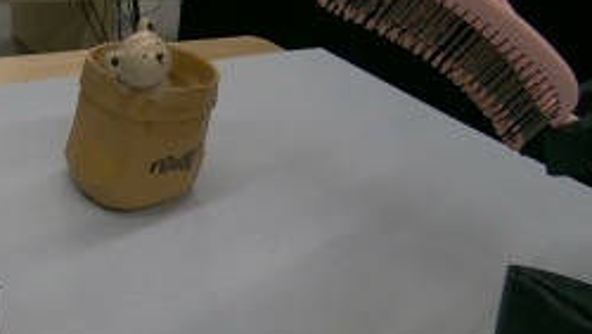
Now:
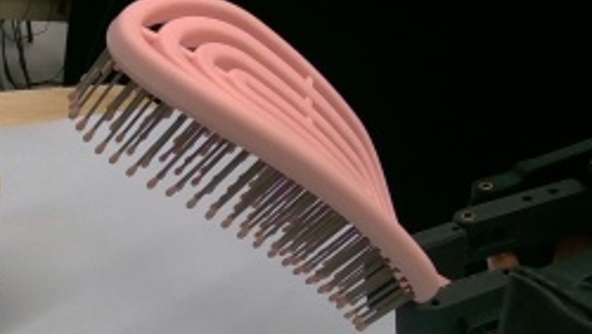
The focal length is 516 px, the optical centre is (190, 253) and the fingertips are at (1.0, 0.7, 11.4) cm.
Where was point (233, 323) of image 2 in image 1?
[395, 197]
